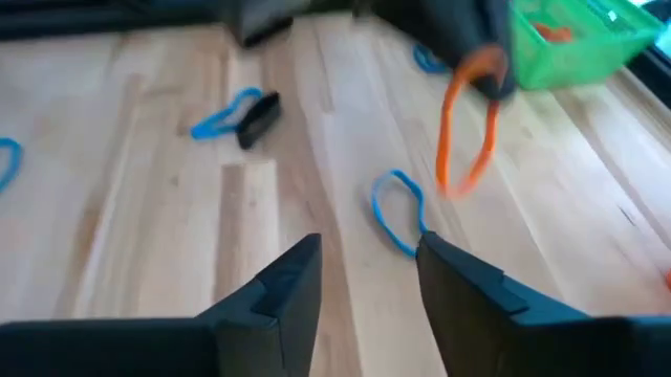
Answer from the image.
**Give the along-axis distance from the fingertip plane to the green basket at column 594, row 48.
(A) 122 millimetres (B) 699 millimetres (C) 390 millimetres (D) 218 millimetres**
D

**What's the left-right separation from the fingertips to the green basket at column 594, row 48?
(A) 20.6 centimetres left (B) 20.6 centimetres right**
B

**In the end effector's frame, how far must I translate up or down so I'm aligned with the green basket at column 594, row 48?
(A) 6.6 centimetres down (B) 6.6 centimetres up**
B

